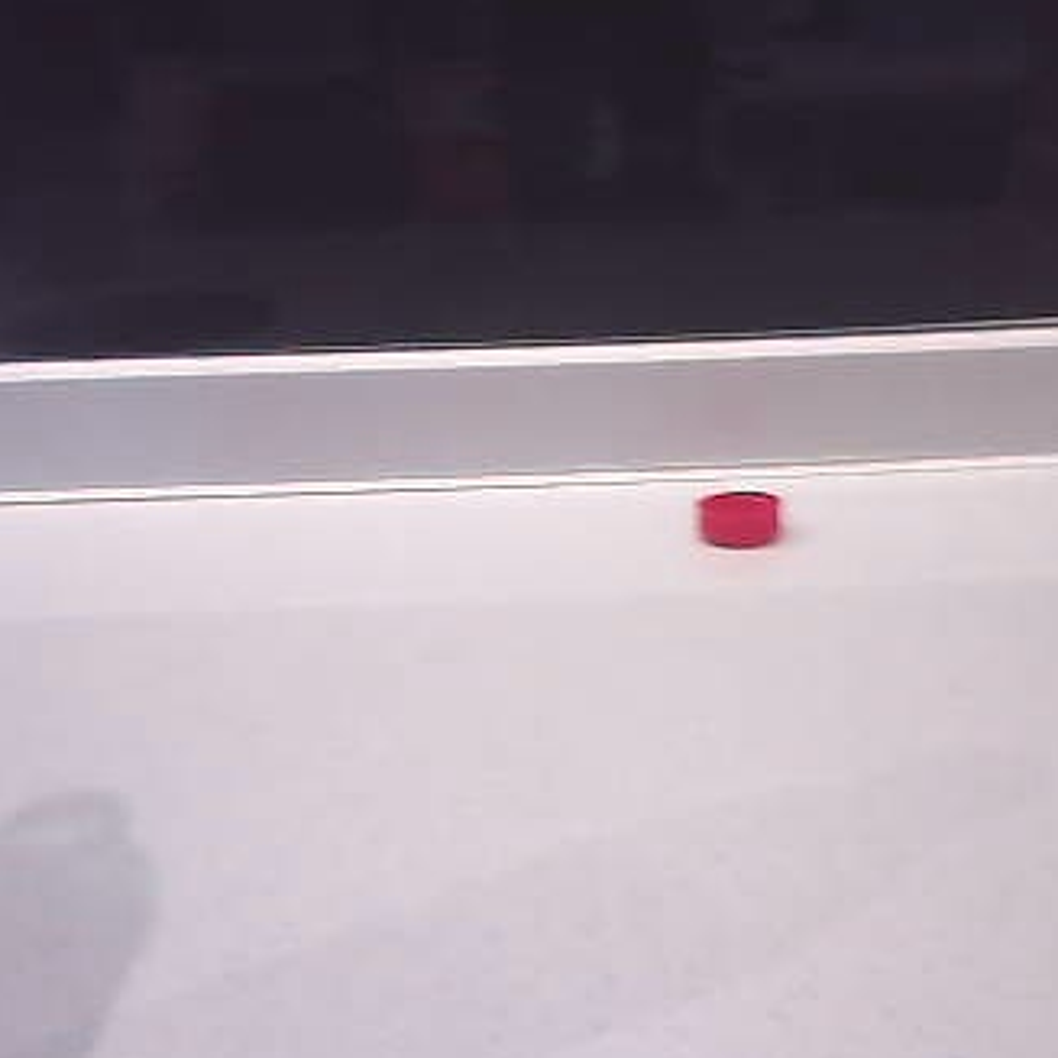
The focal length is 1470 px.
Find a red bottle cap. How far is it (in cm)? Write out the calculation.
Pixel: (736, 516)
Opposite edges: (697, 519), (784, 519)
Size in pixels = 784 - 697 = 87 px
Physical size ≈ 3.3 cm
Distance from the camera = focal length * physical size / size in pixels = 1470 * 3.3 / 87 = 55.8 cm
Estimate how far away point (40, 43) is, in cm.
56.7
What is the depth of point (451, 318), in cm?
61.8
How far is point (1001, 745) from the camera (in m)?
0.399
